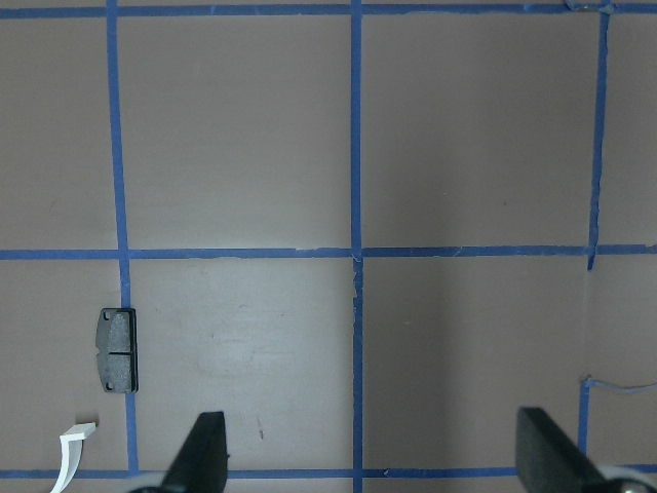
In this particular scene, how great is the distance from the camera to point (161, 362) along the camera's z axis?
19.64 inches

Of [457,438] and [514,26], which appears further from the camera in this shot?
[457,438]

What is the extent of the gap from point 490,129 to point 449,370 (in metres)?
0.250

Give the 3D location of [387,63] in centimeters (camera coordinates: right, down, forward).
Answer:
(5.5, -18.3, 46.9)

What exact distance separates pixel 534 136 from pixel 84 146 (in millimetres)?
451

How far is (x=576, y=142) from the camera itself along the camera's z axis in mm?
477

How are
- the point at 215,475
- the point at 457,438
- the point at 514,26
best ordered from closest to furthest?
the point at 215,475 → the point at 514,26 → the point at 457,438

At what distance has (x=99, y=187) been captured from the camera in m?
0.481

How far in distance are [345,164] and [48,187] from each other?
0.988 ft

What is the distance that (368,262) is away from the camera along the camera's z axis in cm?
48.9

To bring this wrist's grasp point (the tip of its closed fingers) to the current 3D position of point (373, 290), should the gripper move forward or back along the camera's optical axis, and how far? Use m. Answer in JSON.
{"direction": "forward", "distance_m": 0.332}

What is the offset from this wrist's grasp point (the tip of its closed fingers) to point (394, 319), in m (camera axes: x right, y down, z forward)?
(0.054, 0.017, 0.335)

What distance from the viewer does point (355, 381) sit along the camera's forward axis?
0.501m

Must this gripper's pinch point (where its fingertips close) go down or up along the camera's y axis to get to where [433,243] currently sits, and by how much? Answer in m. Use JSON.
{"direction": "up", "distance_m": 0.062}

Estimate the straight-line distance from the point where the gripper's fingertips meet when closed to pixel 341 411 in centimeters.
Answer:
36.3

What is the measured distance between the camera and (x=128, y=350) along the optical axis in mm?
487

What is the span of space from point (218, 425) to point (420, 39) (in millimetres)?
435

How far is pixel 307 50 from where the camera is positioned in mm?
468

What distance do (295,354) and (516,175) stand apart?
0.292 meters

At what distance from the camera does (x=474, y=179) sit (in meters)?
0.481

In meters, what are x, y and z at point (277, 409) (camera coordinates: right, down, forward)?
(-0.057, 0.170, 0.504)

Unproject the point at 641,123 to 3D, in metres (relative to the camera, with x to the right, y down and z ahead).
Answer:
(0.311, -0.125, 0.476)

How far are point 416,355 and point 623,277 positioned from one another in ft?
0.750

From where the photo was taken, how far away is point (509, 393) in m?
0.503

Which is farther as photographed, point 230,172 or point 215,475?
point 230,172

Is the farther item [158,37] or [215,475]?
[158,37]

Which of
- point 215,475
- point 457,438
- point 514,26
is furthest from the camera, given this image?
point 457,438
